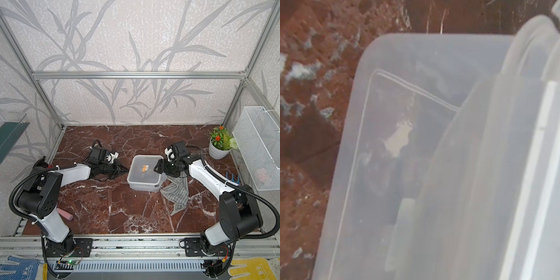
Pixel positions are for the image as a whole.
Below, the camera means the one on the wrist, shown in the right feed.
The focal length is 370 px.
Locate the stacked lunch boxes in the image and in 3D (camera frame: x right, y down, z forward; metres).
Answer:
(514, 204), at (0.023, 0.015, 0.089)

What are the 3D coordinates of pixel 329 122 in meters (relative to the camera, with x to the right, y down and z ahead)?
(-0.033, -0.005, 0.136)

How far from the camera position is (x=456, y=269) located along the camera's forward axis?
3.69 inches

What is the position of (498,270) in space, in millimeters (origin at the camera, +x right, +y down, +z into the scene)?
(19, 30, 89)

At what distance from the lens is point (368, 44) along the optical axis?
147 mm

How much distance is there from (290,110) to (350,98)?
28mm

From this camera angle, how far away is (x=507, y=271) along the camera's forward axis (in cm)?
8.9

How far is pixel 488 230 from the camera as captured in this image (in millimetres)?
91

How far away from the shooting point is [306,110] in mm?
126

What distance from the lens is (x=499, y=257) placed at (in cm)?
8.9

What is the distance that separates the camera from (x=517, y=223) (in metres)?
0.09

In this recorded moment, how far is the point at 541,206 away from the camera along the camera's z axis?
0.09 metres

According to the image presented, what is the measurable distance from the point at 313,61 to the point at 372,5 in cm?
3.5
